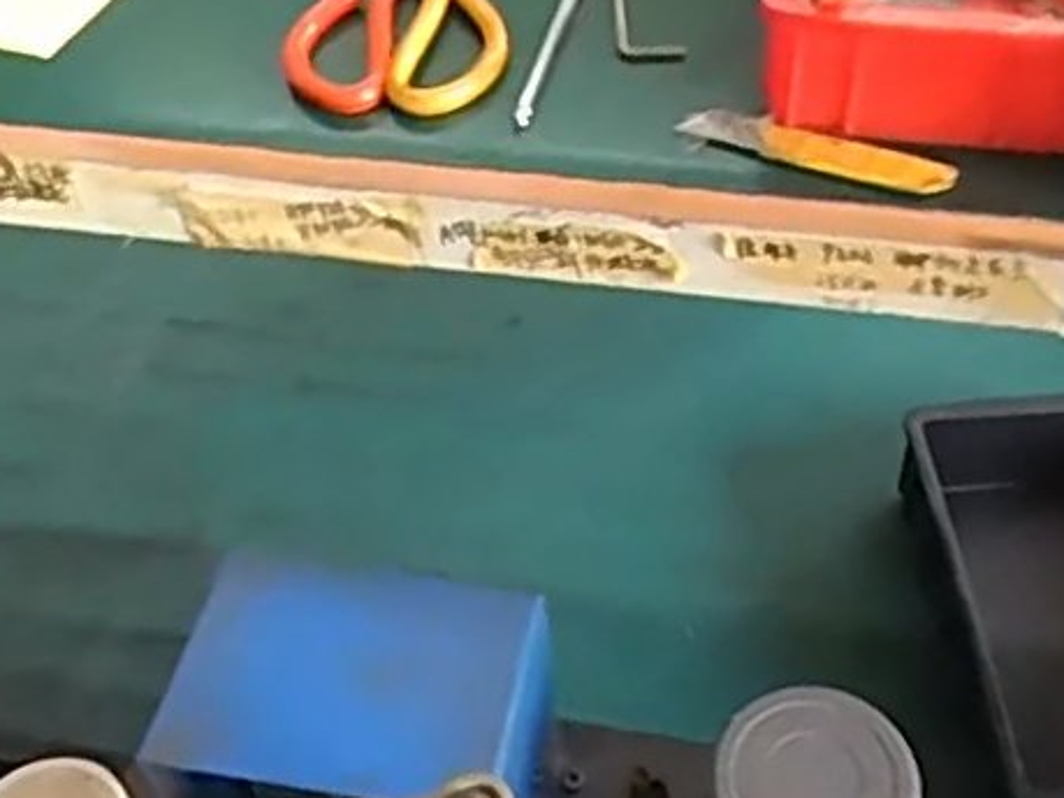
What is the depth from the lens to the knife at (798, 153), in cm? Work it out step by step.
Edges: (683, 121), (955, 186)
True size across the view ≈ 10.6 cm
Size in the image = √((955 − 683)² + (186 − 121)²) = 280 px
Focal length ≈ 1320 px
Distance from the camera = focal length × true size / size in the image = 1320 × 10.6 / 280 = 50.0 cm
